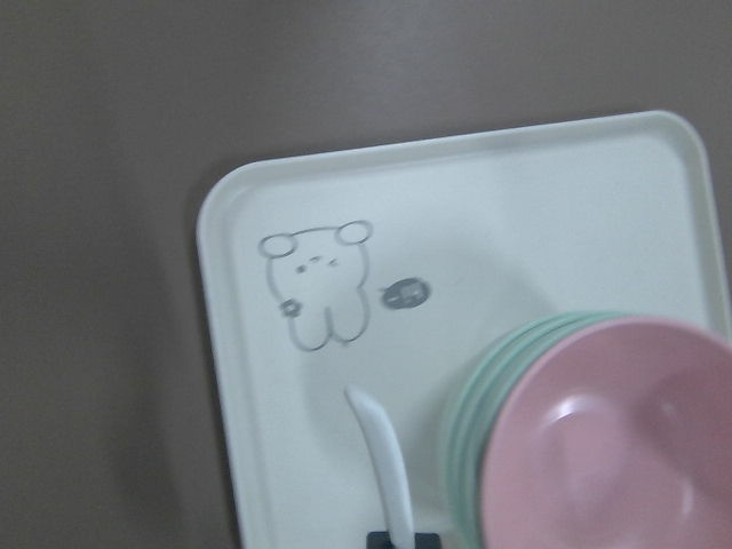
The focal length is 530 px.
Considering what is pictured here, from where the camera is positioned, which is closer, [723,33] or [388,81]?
[388,81]

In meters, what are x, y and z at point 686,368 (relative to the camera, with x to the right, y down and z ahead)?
(0.142, 0.041, 0.236)

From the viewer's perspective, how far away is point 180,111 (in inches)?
10.78

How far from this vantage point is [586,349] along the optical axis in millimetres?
224

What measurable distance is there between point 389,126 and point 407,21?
6.4 centimetres

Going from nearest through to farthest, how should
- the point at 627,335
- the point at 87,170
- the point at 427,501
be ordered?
the point at 627,335 < the point at 87,170 < the point at 427,501

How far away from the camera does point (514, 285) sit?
1.020 feet

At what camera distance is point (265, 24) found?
0.941ft

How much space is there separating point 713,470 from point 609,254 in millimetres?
133

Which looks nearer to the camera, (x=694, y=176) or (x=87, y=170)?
(x=87, y=170)

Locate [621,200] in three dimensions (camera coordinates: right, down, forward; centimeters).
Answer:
(15.9, -4.8, 33.1)

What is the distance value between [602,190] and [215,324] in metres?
0.242

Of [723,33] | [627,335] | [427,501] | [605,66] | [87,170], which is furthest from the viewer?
[723,33]

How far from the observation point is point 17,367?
0.819ft

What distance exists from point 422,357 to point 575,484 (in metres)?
0.097

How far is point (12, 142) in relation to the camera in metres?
0.255

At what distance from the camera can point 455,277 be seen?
30.3 cm

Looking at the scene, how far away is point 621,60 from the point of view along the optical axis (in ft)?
1.111

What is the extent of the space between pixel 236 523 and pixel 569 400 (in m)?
0.176

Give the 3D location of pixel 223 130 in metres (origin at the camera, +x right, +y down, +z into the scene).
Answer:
(-0.075, -0.077, 0.278)

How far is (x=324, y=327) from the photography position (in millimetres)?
284

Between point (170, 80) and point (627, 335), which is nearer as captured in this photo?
point (627, 335)

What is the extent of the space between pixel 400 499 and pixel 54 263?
20.2 cm
